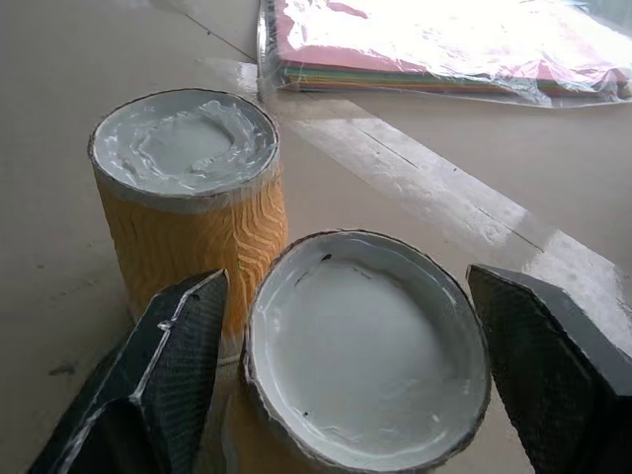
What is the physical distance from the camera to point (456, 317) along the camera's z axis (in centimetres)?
8.5

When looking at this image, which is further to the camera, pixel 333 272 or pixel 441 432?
pixel 333 272

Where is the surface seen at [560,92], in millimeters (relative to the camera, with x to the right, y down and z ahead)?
(192, -111, 297)

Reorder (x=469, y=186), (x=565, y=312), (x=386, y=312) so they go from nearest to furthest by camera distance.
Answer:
1. (x=565, y=312)
2. (x=386, y=312)
3. (x=469, y=186)

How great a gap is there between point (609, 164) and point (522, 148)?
5.7 cm

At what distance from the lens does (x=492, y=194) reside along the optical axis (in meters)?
0.22

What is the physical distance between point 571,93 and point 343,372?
320 mm

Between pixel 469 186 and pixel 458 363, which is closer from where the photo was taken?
pixel 458 363

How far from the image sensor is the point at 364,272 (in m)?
0.09

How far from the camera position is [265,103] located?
10.31 inches

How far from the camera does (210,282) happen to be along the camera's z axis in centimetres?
9.5

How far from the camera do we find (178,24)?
32.0 centimetres

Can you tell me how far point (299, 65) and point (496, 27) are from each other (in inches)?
7.80

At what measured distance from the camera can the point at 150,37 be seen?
0.996 feet

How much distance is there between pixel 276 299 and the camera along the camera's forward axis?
3.43 inches

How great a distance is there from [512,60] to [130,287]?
1.058 ft

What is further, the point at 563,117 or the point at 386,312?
the point at 563,117

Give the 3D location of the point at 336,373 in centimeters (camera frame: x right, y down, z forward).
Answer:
(0.5, 2.8, 7.9)

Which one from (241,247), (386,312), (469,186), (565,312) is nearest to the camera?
(565,312)

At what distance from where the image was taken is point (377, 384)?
0.259ft

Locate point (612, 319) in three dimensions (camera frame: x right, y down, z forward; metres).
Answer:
(0.139, 0.038, 0.177)

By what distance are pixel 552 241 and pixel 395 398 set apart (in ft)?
0.56
